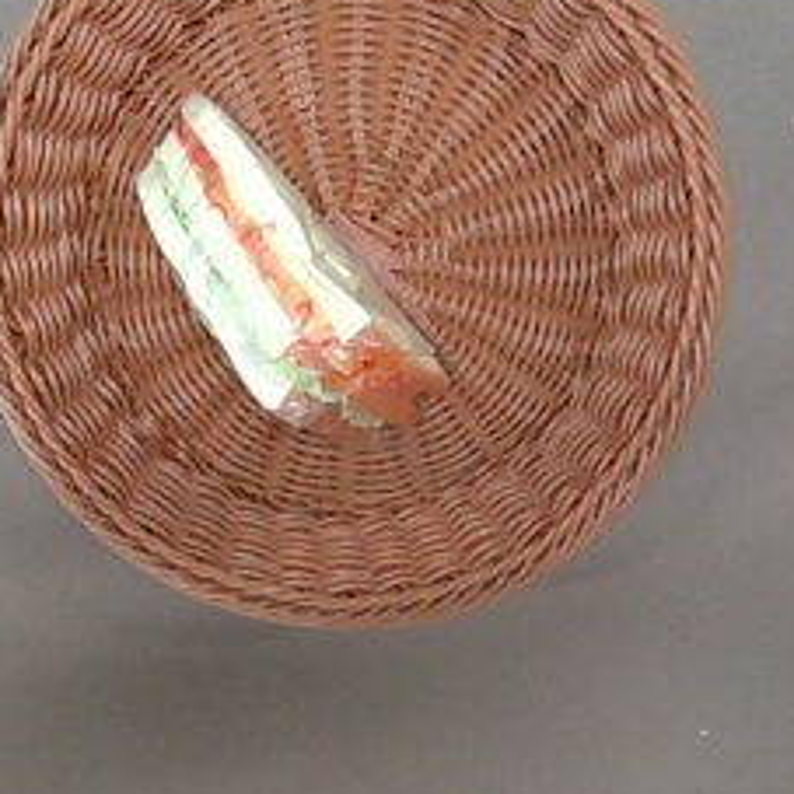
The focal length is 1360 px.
<question>Between the round wicker basket at (540, 435) and the image centre, which has the larger pixel x-coordinate, the object or the centre?</question>
<answer>the object</answer>
<question>Would it be a mistake to say the round wicker basket at (540, 435) is smaller than the sandwich at (281, 285)?</question>
<answer>yes</answer>
<question>Could the robot's hand less easily wrap fully around the round wicker basket at (540, 435) than around the sandwich at (281, 285)?</question>
<answer>yes</answer>
